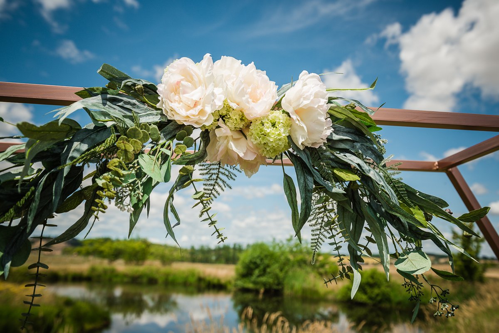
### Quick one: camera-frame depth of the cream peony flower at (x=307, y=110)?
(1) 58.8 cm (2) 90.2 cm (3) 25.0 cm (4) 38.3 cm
(1) 58.8 cm

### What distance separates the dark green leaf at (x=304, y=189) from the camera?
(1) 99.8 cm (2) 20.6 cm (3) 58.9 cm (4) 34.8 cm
(3) 58.9 cm

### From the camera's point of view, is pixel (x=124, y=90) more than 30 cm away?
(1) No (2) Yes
(2) Yes

